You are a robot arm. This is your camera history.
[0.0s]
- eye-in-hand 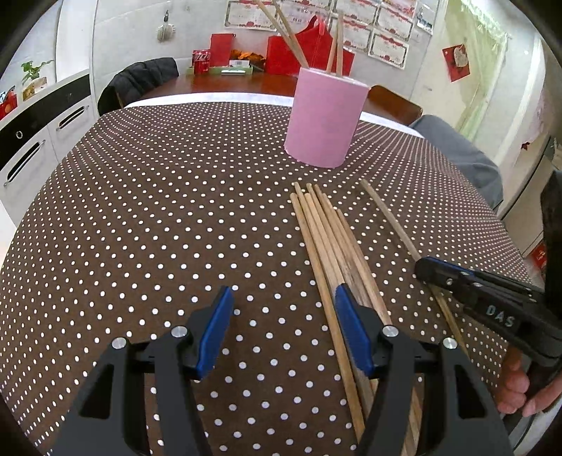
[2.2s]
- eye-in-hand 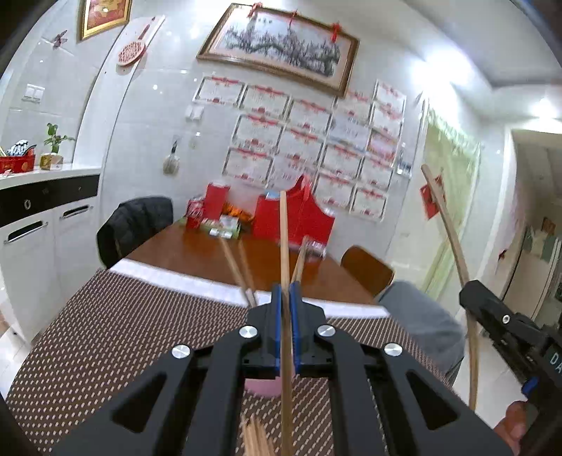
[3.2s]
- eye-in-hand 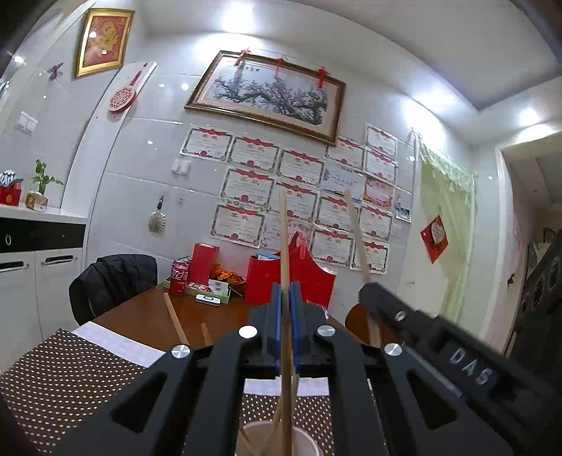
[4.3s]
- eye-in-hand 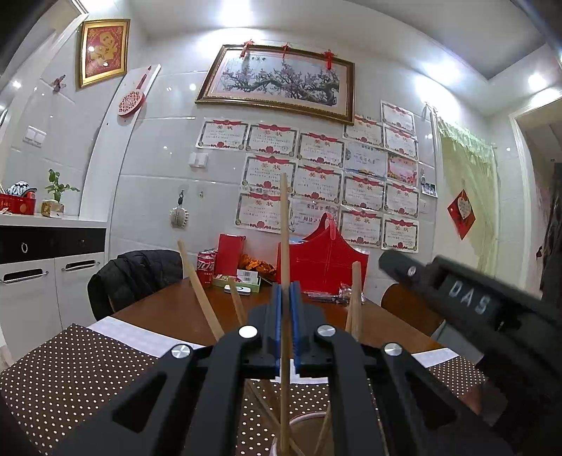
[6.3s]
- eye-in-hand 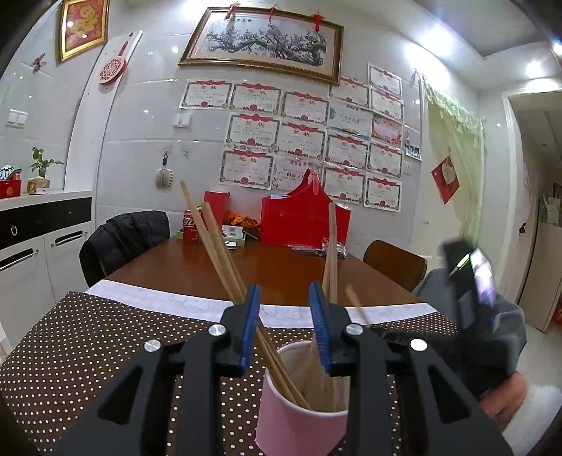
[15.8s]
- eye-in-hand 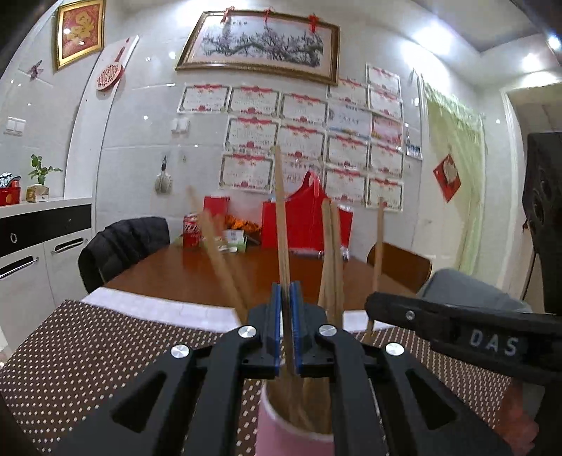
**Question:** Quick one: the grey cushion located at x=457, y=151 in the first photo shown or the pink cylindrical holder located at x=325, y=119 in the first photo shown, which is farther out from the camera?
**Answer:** the grey cushion

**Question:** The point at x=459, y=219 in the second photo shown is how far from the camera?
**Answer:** 62.7 inches

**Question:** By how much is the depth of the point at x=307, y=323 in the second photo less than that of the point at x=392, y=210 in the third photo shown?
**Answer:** 48.2 inches

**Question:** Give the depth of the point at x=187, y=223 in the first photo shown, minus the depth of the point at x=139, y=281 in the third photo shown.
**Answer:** -21.5 inches

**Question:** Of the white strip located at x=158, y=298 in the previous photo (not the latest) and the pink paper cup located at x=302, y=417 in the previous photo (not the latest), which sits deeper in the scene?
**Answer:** the white strip

